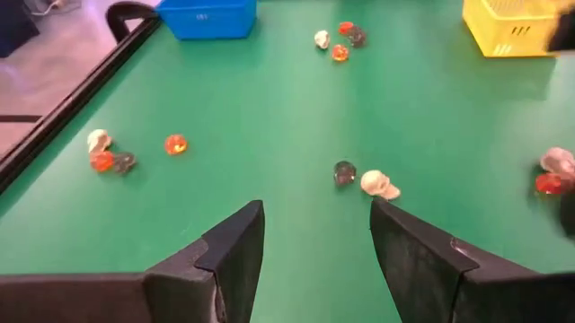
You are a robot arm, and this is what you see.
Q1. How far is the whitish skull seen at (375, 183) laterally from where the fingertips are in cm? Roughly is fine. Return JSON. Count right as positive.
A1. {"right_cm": 6}

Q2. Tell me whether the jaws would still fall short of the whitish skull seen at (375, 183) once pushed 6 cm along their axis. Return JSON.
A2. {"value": true}

